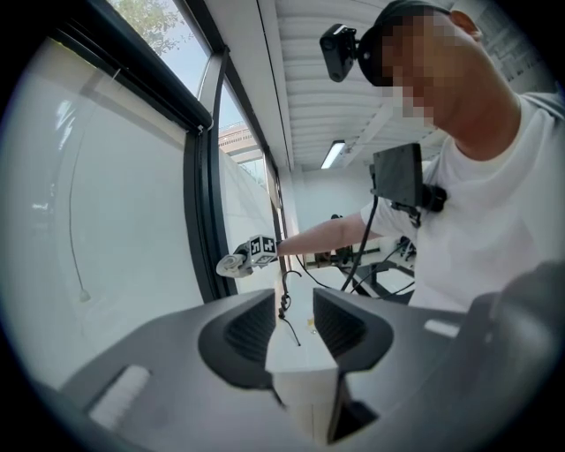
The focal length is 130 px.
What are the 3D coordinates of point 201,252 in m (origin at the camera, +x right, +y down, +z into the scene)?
(-0.283, 0.102, 0.401)

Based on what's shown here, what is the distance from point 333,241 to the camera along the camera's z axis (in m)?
0.42

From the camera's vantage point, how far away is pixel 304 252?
0.45 meters

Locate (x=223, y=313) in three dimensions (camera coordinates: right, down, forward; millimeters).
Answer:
(-34, 50, 61)

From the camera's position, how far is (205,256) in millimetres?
406

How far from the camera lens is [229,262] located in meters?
0.40

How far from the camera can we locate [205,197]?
417 mm

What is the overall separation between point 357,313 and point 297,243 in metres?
0.39

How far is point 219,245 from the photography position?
0.43 metres

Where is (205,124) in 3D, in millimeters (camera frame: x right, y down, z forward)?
(-304, -373, 391)

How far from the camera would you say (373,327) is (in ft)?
0.15

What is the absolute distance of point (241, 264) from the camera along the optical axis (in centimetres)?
42.1

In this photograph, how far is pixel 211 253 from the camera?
0.42 m
